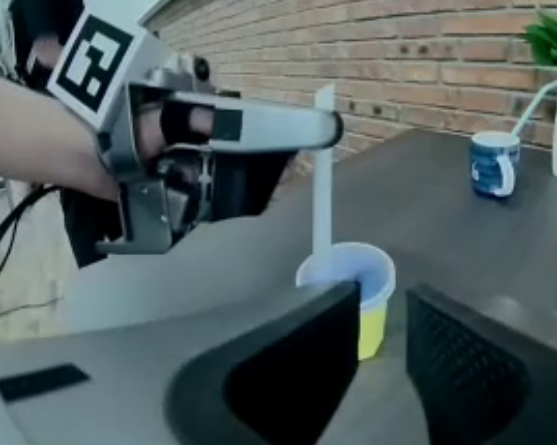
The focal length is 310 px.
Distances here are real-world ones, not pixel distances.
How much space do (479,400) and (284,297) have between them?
293 mm

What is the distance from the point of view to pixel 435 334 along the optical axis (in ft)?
0.296

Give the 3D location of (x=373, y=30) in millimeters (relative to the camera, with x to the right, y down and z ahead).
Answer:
(243, -532, 729)

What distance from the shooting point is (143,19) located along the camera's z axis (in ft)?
8.972

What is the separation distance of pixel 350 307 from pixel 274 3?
1.292 metres

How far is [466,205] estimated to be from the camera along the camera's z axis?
414 mm

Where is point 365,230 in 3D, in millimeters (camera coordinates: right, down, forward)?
(118, 14, 429)

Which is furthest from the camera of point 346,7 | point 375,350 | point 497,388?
point 346,7

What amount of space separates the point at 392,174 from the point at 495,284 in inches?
12.30

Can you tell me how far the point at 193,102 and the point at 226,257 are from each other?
0.286m

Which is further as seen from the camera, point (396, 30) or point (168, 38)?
point (168, 38)

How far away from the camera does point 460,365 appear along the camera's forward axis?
79mm

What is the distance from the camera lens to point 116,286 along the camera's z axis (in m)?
0.430

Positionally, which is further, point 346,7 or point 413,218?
point 346,7

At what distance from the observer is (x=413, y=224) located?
41.3cm

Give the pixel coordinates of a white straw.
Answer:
(321, 181)

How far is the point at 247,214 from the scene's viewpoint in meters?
0.251

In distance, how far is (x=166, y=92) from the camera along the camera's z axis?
18.7cm
